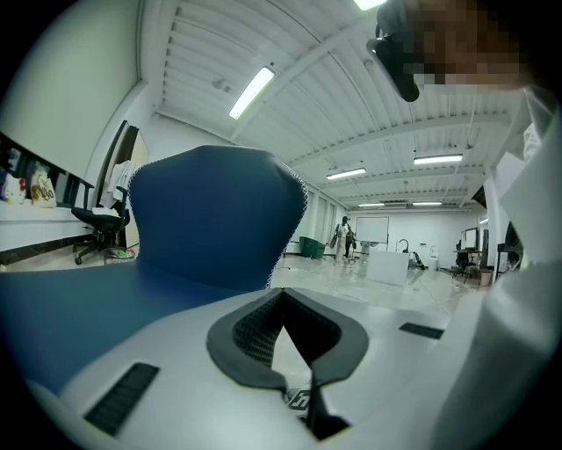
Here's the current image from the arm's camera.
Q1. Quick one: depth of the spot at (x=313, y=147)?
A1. It's about 3.08m away.

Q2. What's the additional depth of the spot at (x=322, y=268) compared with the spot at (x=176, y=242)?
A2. Close to 2.55m.

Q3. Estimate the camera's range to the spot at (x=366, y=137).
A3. About 2.20m.

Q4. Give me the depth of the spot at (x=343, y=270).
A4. It's 2.83m away.

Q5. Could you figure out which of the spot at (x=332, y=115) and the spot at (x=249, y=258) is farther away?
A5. It's the spot at (x=332, y=115).

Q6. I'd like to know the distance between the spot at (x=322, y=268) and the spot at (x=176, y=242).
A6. ~2.97m

